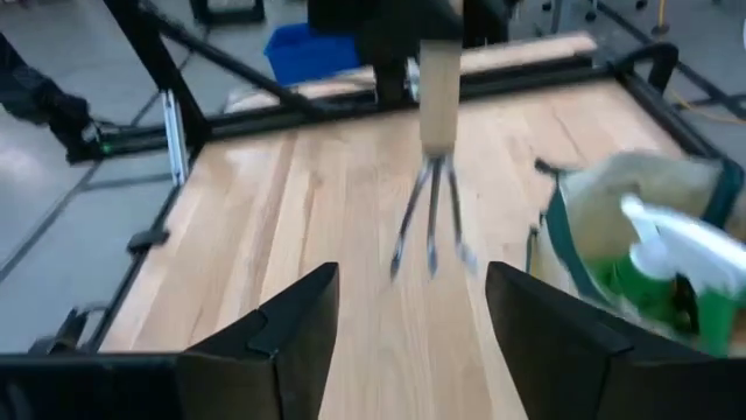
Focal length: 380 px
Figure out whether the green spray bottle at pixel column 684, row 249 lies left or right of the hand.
right

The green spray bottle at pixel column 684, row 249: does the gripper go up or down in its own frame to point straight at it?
down

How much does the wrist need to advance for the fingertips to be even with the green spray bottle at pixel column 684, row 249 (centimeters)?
roughly 10.7 cm

